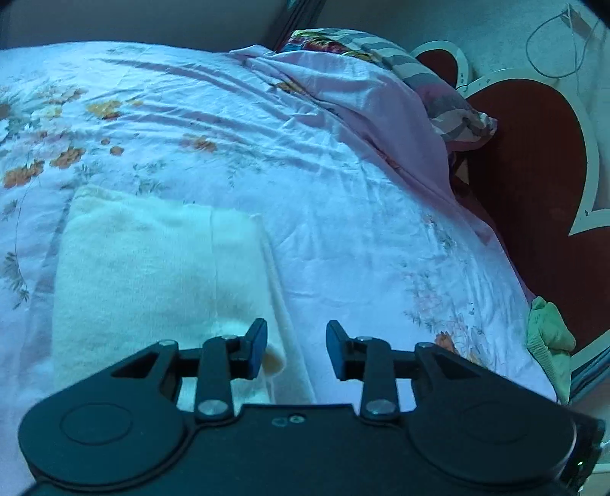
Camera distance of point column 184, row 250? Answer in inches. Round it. 9 inches
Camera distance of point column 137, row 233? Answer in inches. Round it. 9 inches
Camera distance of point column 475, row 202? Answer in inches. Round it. 33 inches
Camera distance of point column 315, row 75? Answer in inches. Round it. 25 inches
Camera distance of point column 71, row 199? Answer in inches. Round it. 9 inches
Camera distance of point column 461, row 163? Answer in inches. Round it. 35 inches
